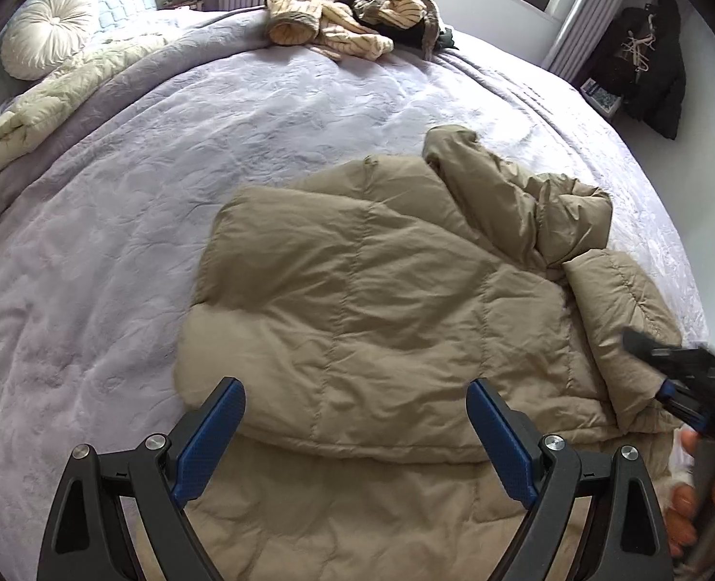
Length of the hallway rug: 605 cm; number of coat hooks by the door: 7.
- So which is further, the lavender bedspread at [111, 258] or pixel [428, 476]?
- The lavender bedspread at [111, 258].
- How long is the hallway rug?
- The hallway rug is 605 cm long.
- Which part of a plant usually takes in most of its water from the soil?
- The roots usually take in most of a plant's water.
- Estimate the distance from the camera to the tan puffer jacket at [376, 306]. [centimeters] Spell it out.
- Seventeen centimetres.
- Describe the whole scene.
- A tan padded jacket is laid out on a bed with a pale lavender-grey cover, with its sleeves folded. Black and blue gripper fingers reach in from the bottom, and part of another gripper and some human fingers show at the right edge. More fabric items and a round pleated cushion lie near the far side of the bed.
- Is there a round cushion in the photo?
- Yes, at the top left.
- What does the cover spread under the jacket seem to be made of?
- It seems to be made of soft, quilted fabric.
